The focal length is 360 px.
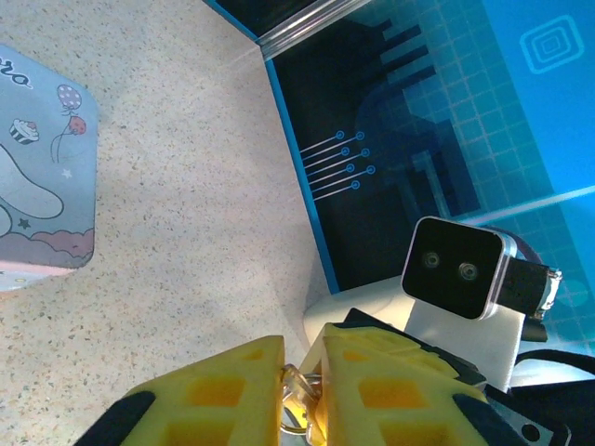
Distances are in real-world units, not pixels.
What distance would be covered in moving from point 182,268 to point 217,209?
0.107 m

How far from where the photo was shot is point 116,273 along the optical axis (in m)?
0.309

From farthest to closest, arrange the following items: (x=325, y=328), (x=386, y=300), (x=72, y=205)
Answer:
1. (x=386, y=300)
2. (x=72, y=205)
3. (x=325, y=328)

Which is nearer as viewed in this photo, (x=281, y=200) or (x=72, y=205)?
(x=72, y=205)

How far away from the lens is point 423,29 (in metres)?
0.678

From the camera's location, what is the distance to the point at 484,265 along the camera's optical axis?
0.160m

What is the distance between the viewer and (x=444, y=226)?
0.568 ft

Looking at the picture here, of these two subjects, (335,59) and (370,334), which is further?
(335,59)

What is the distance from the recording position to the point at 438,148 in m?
0.670

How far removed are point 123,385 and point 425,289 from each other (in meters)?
0.248

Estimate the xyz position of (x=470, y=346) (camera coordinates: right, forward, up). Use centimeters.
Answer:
(8.0, 16.7, -5.7)

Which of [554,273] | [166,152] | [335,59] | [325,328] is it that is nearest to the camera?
[325,328]

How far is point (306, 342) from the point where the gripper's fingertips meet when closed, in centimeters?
48.5

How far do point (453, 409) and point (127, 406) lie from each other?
5.4 cm

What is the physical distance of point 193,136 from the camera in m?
0.464

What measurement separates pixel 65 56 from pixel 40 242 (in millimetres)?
227

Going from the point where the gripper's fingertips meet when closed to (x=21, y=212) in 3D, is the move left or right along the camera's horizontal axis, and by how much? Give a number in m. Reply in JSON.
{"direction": "left", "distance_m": 0.147}

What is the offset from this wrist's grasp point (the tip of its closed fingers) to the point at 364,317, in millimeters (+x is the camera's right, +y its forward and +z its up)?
(34, 97, -16)

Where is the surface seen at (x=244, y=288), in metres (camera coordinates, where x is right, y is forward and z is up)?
(-0.067, 0.461, -0.084)

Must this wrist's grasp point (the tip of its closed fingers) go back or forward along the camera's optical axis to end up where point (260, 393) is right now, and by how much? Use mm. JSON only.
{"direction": "back", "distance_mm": 30}

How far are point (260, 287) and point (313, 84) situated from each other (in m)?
0.490

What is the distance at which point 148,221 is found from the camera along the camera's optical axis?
0.357 metres

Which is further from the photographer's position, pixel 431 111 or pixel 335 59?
pixel 335 59

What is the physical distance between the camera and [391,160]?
70.7cm

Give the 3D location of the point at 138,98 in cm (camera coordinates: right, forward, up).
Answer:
(-17.6, 39.6, 13.7)

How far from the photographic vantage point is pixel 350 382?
0.220ft

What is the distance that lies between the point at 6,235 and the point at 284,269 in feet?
1.345
